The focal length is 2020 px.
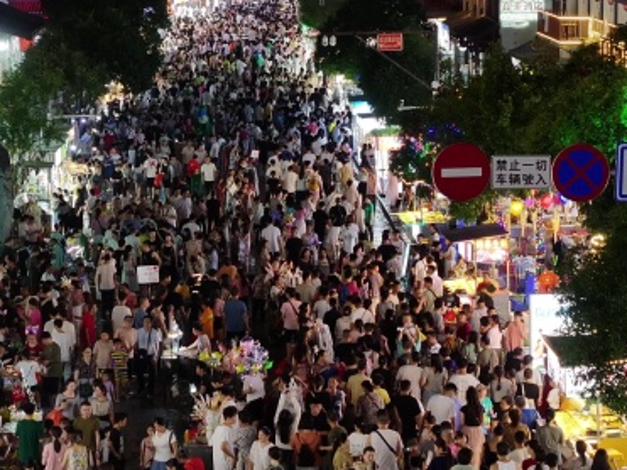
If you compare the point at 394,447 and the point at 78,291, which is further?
the point at 78,291

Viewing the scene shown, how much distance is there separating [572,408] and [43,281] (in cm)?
898

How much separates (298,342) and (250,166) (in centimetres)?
1540

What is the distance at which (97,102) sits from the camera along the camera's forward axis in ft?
180

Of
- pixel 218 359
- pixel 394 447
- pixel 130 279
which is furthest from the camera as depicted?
pixel 130 279

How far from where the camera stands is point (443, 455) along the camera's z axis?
1963cm

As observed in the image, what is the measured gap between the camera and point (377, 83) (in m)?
55.2

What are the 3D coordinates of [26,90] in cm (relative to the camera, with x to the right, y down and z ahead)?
(-591, -297, 4149)

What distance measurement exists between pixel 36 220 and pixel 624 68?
11.5 m

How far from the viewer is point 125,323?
2569 centimetres

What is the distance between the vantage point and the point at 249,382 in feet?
74.5

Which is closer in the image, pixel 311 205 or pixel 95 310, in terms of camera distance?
pixel 95 310

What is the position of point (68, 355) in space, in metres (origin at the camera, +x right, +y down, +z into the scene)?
(-3.07, 1.52, 25.33)

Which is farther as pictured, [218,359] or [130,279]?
[130,279]

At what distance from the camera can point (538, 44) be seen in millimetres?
54693

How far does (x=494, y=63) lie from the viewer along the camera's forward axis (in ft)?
115

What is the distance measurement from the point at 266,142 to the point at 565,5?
16.8 m

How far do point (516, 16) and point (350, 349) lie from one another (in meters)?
38.4

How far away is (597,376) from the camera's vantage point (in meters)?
19.4

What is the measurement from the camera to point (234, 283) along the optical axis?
2859cm

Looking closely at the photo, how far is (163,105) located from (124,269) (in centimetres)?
2591

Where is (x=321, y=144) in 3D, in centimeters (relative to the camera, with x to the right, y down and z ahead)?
(19, -200, 4490)

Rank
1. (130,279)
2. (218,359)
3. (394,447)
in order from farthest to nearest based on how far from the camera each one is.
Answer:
(130,279), (218,359), (394,447)
